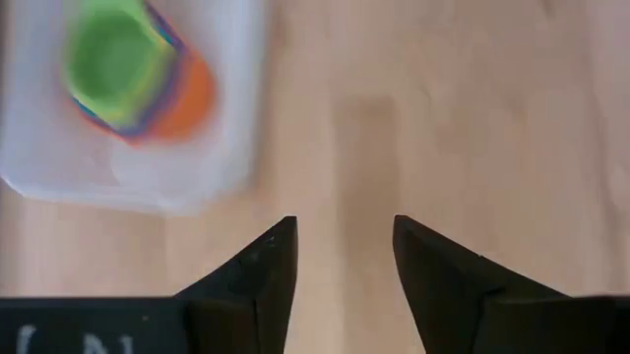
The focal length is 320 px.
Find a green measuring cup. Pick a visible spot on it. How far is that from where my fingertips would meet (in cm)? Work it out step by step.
Where the fingertips would meet: pixel (347, 235), depth ~ 11.0 cm
Green measuring cup: pixel (119, 53), depth ~ 19.1 cm
Ahead = object depth - fingertip depth = 19.1 - 11.0 = 8.1 cm
Right of the fingertips ~ -13.0 cm
Down from the fingertips ~ -9.6 cm
Straight-line distance = sqrt(ahead**2 + right**2 + down**2) = sqrt(8.1**2 + (-13.0)**2 + (-9.6)**2) = 18.1 cm
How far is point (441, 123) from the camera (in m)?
0.237
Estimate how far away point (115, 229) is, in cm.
26.2
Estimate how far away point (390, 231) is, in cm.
23.6
